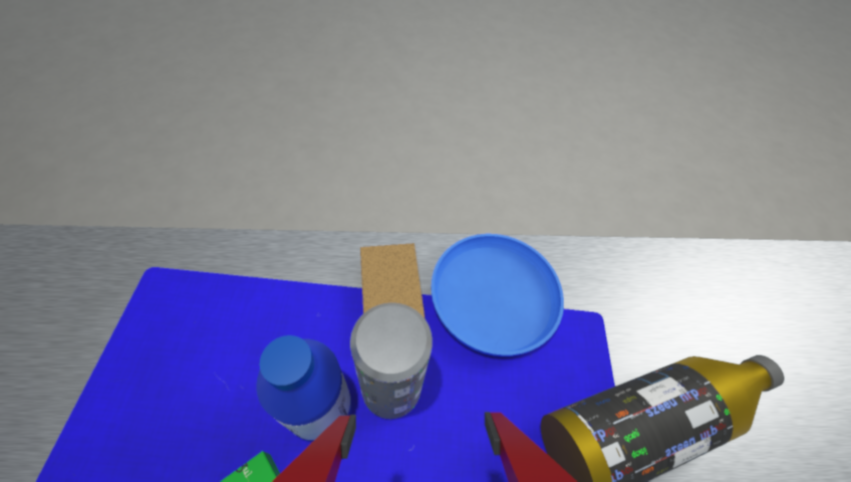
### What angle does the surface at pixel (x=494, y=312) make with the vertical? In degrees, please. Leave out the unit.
90

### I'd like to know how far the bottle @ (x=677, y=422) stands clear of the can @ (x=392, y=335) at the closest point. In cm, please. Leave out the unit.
10

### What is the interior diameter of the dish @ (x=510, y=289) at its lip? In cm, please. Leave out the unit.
13

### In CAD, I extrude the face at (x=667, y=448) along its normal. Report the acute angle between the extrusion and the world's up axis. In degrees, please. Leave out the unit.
32

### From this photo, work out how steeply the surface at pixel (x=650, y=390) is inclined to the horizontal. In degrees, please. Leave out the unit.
38

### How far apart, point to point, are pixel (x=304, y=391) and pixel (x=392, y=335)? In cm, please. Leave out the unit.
6

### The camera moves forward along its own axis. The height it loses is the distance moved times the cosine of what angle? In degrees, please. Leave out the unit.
33

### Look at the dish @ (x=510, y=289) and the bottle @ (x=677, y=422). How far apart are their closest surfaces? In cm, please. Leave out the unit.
6

